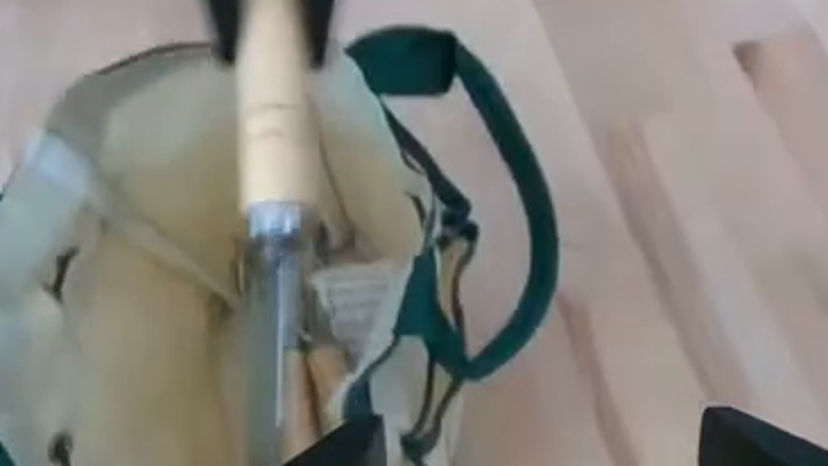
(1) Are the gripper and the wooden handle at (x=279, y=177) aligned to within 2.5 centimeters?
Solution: no
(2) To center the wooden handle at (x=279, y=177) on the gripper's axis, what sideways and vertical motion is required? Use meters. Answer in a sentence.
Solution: In the gripper's own frame, pointing the fingers straight at the wooden handle at (x=279, y=177) calls for a shift of 0.052 meters to the left and 0.027 meters up.
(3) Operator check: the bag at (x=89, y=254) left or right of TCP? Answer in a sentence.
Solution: To grasp the bag at (x=89, y=254), the jaws have to slide left.
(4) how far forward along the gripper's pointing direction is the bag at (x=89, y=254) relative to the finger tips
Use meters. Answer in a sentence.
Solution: The approach-axis offset between the TCP and the bag at (x=89, y=254) is 0.162 meters.
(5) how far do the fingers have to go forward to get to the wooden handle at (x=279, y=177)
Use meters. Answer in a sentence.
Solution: Measured along the approach axis, the fingertips are short of the wooden handle at (x=279, y=177) by 0.064 meters.
